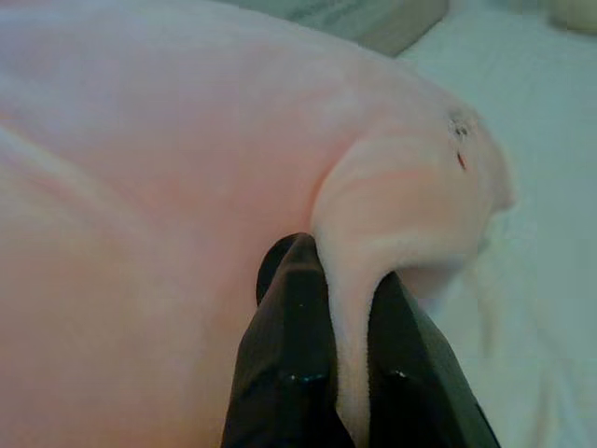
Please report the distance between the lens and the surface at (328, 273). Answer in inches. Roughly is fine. Looks like 3 inches.
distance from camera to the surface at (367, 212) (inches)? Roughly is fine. The depth is 3 inches.
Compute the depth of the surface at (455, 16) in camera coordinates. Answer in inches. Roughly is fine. I'd estimate 35 inches.
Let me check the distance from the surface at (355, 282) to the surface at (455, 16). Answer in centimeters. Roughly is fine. Estimated: 102 centimeters.
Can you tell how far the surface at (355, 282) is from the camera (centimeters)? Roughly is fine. Close to 7 centimeters.
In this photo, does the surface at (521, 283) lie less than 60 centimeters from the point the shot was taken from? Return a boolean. True
